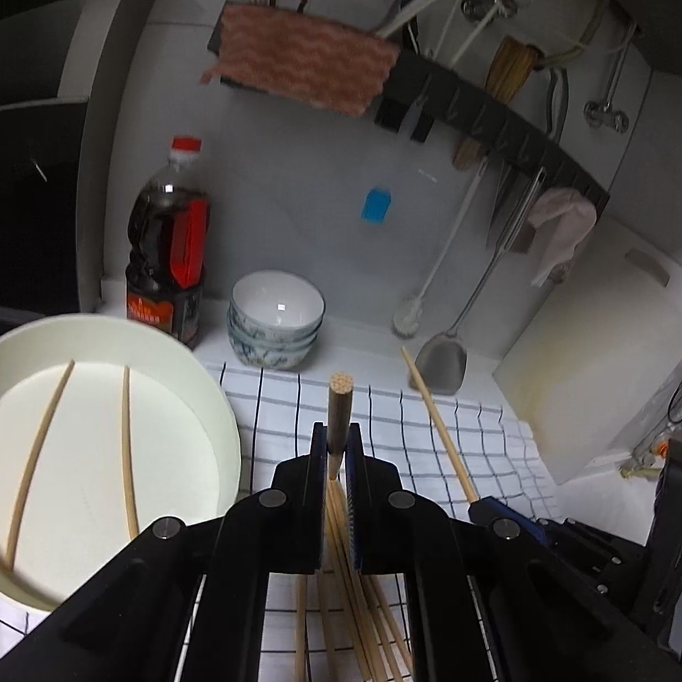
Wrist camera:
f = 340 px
**how wide the bowl at 275,305 is? Reply in plain English.**
The width of the bowl at 275,305 is 110 millimeters.

**Estimate the distance between the camera and the bowl at 275,305. Reply in plain English.**
Looking through the camera, the bowl at 275,305 is about 427 millimeters away.

